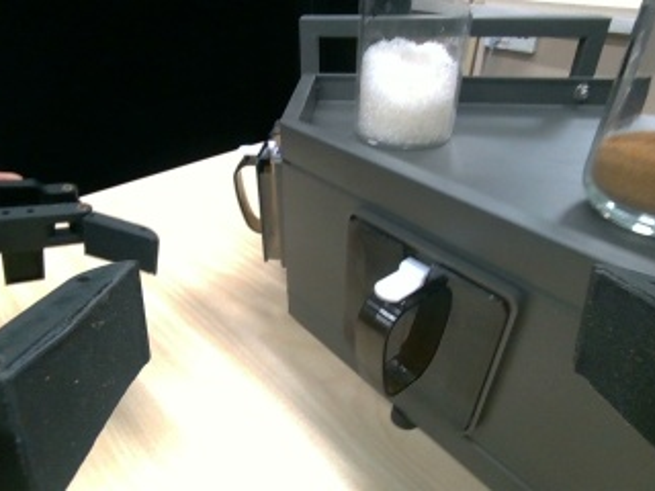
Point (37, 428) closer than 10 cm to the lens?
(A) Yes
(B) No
(A)
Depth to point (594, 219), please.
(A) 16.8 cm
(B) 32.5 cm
(A)
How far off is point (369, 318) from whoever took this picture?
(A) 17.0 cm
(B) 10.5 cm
(A)
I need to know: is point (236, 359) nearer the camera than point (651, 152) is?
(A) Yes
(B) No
(B)
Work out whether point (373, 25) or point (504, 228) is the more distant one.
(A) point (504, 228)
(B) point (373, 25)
(B)
